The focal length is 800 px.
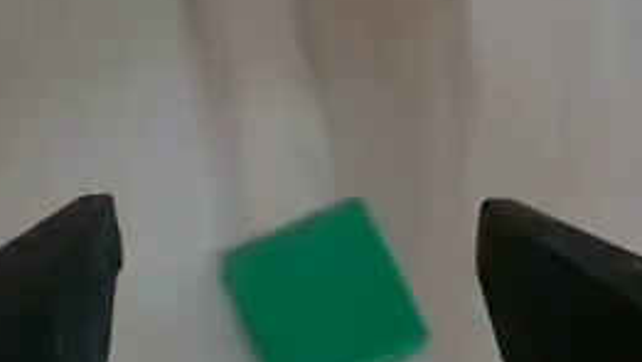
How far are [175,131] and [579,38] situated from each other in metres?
0.081

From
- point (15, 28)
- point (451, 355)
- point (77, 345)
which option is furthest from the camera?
point (451, 355)

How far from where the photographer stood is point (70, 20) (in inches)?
5.05

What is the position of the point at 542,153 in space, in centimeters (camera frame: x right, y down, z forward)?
(4.4, -0.6, 17.0)

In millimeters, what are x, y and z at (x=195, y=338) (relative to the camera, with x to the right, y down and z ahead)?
(-25, 31, 161)

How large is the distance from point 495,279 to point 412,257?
0.063 metres

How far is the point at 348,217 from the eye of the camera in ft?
0.520

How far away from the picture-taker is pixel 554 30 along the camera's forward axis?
159mm

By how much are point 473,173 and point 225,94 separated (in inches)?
2.16

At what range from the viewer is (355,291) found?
0.528 ft

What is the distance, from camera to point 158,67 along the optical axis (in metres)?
0.136

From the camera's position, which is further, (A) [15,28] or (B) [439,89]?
(B) [439,89]

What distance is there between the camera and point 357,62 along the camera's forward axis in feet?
0.486

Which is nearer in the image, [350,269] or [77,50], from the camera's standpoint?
[77,50]

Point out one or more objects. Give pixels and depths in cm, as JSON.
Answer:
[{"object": "small green block", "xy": [325, 304], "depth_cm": 16.0}]

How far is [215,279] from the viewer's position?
0.157 metres

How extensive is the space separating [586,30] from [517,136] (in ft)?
0.080

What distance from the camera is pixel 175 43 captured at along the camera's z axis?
0.136 meters
